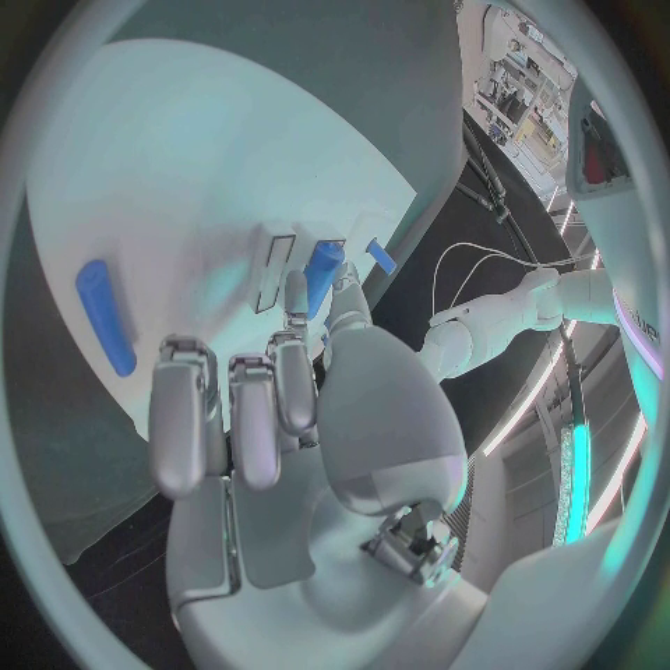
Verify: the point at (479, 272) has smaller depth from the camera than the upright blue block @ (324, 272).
no

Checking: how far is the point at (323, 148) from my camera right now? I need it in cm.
around 9.2 cm

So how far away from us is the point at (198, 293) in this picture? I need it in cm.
around 9.3 cm

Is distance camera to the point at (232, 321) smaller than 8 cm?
no

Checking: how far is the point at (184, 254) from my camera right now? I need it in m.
around 0.072 m

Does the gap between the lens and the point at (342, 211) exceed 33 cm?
no

